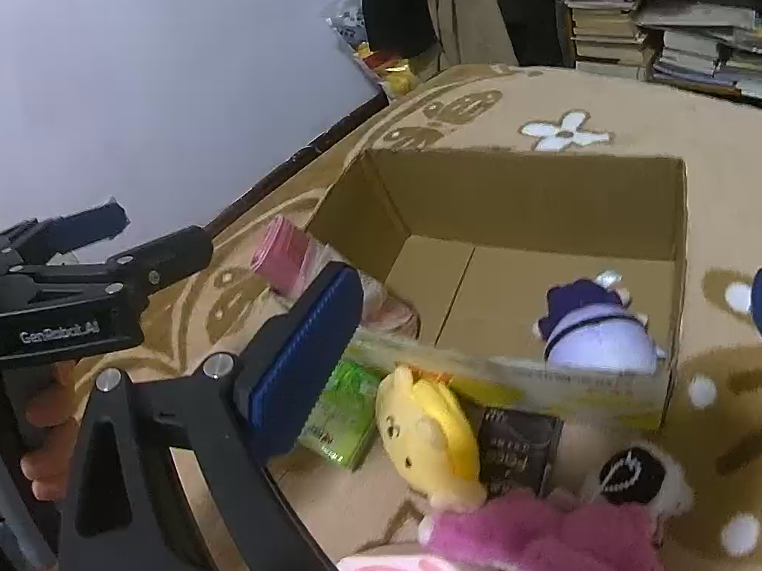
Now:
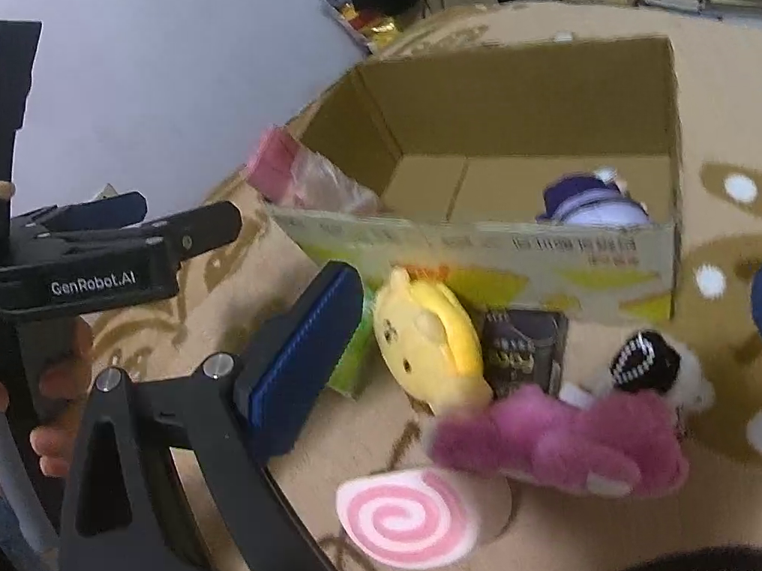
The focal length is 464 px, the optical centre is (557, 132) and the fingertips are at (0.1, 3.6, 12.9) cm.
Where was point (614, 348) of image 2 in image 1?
[604, 458]
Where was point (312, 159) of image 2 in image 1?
[320, 253]
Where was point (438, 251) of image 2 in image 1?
[442, 364]
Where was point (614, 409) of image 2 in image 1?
[599, 520]
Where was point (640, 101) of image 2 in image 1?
[649, 213]
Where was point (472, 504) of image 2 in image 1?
out of view
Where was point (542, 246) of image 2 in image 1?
[542, 377]
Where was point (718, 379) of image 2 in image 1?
[699, 486]
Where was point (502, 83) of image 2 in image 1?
[513, 185]
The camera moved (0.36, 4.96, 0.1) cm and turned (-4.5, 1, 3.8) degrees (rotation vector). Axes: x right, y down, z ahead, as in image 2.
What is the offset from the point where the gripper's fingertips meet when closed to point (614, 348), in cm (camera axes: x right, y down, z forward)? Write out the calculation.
In image 1: (604, 458)
Lens distortion: too large to triangulate
Depth: about 25.7 cm
Right of the camera: about 3.5 cm
Down from the camera: about 13.1 cm
Offset = (right, down, depth) - fingertips = (3.5, 13.1, 25.7) - (0.1, 3.6, 12.9) = (3.4, 9.5, 12.8) cm
Between the fingers? no
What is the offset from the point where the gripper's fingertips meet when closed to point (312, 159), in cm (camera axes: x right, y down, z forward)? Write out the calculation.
In image 1: (320, 253)
Lens distortion: too large to triangulate
Depth: about 26.4 cm
Right of the camera: about -15.5 cm
Down from the camera: about 1.7 cm
Offset = (right, down, depth) - fingertips = (-15.5, 1.7, 26.4) - (0.1, 3.6, 12.9) = (-15.6, -1.9, 13.5) cm
Between the fingers? no
